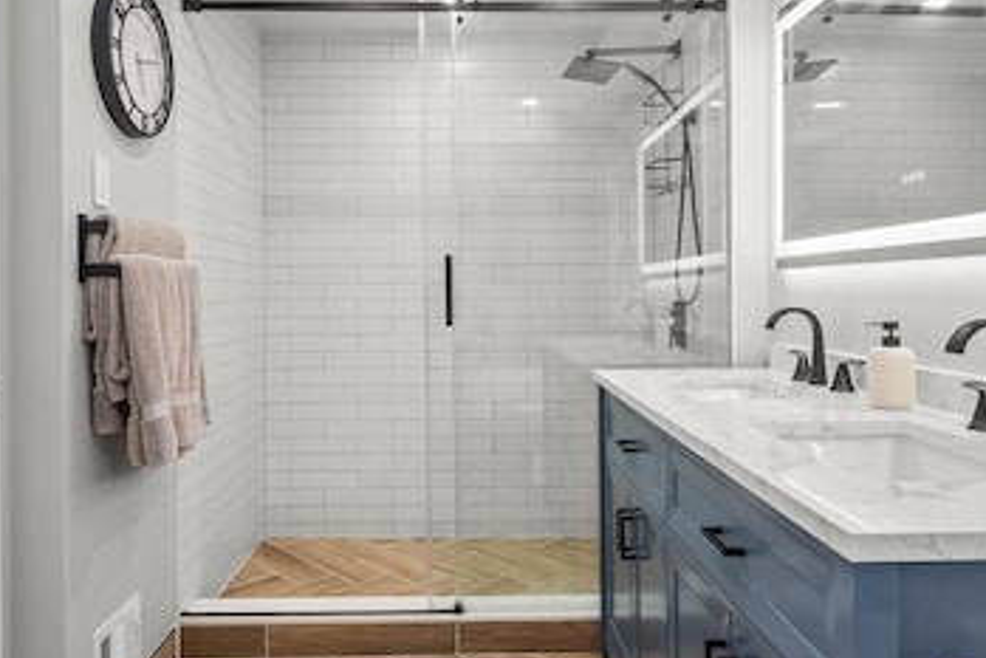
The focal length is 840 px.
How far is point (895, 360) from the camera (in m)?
1.77
